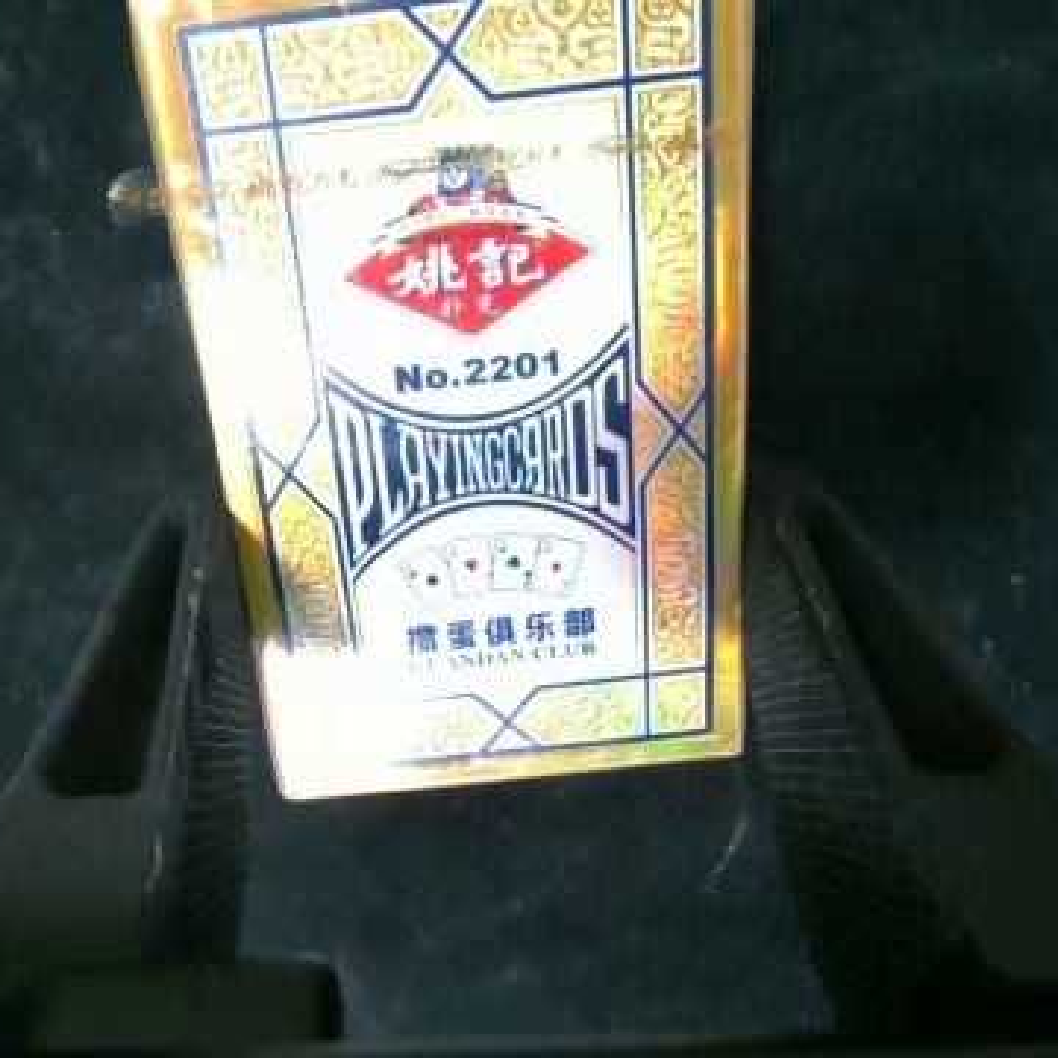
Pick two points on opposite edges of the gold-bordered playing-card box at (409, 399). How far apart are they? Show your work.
True size ≈ 6.0 cm
Edge pixels: (210, 399), (742, 399)
Apparent size = 742 - 210 = 532 px
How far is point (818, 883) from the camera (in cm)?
9.4
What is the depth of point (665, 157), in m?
0.097
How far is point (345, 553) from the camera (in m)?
0.113
